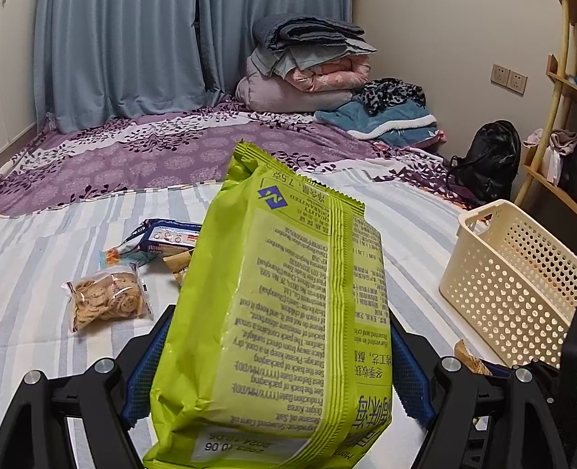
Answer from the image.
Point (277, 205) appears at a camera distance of 9 centimeters.
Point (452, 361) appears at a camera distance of 7 centimeters.
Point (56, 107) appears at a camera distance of 94 centimeters.
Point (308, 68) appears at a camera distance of 117 centimeters.
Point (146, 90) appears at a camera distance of 118 centimeters.
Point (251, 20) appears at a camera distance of 127 centimeters.
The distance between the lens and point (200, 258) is 9 centimeters.
